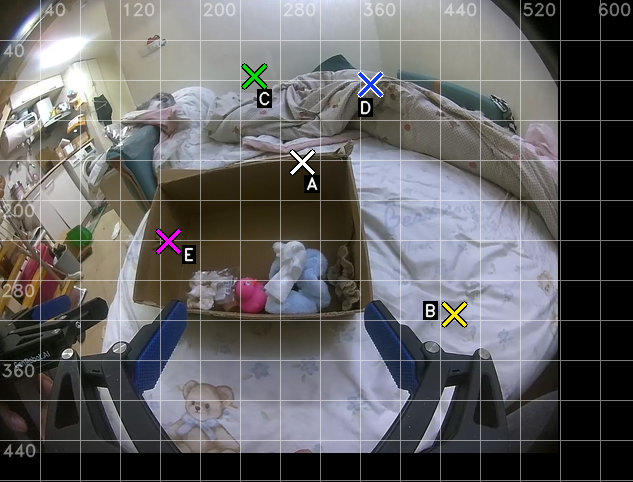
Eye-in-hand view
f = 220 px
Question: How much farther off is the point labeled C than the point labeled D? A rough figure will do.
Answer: The point labeled C is 797 millimetres farther back.

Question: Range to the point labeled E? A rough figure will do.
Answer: It's roughly 310 millimetres from the lens.

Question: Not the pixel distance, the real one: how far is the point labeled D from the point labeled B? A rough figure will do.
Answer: Roughly 629 millimetres.

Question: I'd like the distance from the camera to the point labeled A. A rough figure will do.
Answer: Approximately 255 millimetres.

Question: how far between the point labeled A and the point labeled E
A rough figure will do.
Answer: roughly 234 millimetres

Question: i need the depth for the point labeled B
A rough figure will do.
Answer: Looks like 204 millimetres.

